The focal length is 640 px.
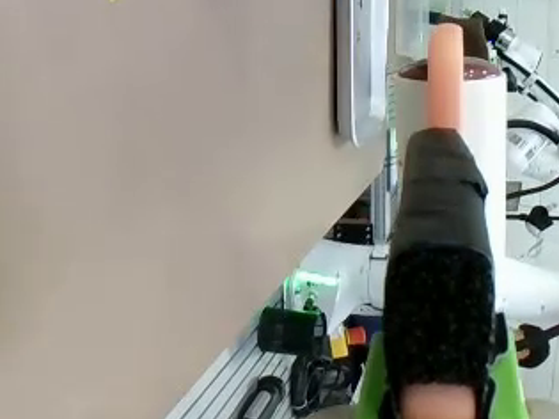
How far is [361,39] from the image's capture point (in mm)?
1041

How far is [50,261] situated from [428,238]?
0.949ft

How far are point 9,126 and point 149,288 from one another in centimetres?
18.1

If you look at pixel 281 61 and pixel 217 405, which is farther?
pixel 217 405

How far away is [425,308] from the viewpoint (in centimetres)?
10.3

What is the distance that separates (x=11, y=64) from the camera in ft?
0.996

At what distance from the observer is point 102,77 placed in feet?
1.247

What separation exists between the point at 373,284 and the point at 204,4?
30.31 inches

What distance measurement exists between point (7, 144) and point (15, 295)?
77 mm

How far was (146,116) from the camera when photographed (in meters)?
0.435

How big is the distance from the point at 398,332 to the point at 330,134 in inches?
31.91

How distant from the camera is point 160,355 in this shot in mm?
473

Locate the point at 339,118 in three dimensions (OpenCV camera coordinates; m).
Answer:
(0.084, -0.129, 0.902)

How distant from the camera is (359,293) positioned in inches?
47.42

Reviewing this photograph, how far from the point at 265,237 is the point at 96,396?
1.037ft

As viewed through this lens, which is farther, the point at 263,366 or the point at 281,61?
the point at 263,366

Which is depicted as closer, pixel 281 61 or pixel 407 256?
pixel 407 256

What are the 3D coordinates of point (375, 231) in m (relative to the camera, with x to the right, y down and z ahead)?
(0.349, 0.083, 2.349)

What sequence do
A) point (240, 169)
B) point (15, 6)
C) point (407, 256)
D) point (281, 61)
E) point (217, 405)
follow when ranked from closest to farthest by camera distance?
point (407, 256) → point (15, 6) → point (240, 169) → point (281, 61) → point (217, 405)

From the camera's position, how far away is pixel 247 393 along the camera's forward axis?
1029 mm

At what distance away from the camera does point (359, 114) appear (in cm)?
104.3

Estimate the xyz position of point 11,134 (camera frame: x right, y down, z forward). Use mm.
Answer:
(-138, -36, 310)

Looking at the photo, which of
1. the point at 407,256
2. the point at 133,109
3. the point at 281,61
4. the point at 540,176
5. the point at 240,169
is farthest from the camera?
the point at 540,176
